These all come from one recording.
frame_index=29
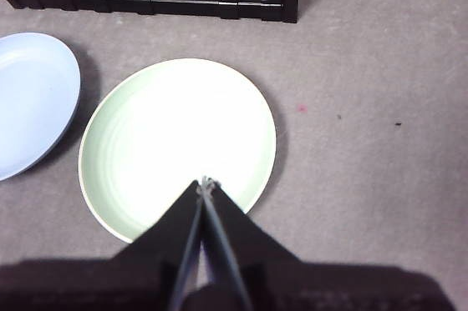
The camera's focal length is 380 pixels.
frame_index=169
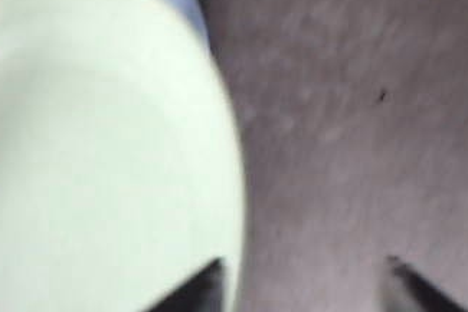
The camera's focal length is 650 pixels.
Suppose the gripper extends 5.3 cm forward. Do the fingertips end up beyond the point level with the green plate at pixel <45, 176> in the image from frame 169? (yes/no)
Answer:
No
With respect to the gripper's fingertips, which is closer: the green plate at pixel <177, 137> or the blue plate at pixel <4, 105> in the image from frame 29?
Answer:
The green plate
